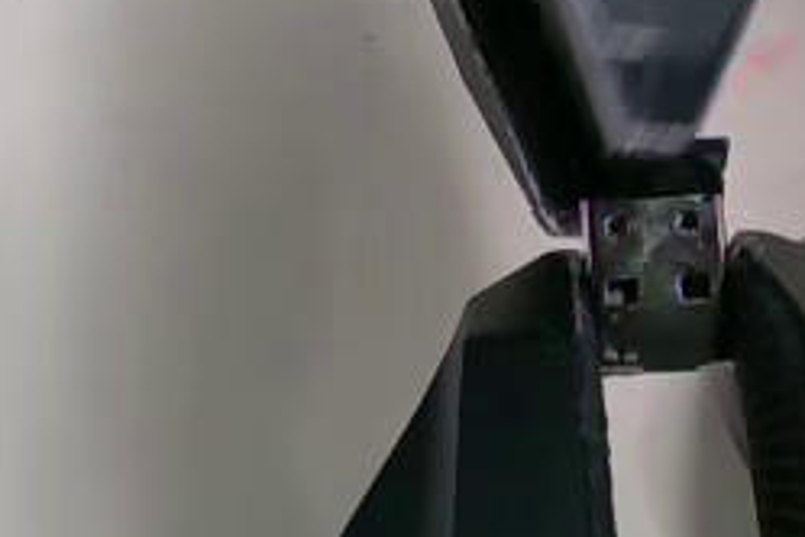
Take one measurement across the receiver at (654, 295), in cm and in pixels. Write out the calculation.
Real size ≈ 1.3 cm
Endpoints: (654, 198), (654, 370)
Size in the image = 370 - 198 = 172 px
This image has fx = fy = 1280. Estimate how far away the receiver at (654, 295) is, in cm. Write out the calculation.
Depth = focal length × real size / size in the image = 1280 × 1.3 / 172 = 9.7 cm
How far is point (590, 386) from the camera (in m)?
0.079
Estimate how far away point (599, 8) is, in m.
0.084
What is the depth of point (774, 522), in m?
0.084
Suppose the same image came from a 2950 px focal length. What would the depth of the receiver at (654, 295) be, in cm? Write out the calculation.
Depth = focal length × real size / size in the image = 2950 × 1.3 / 172 = 22.3 cm
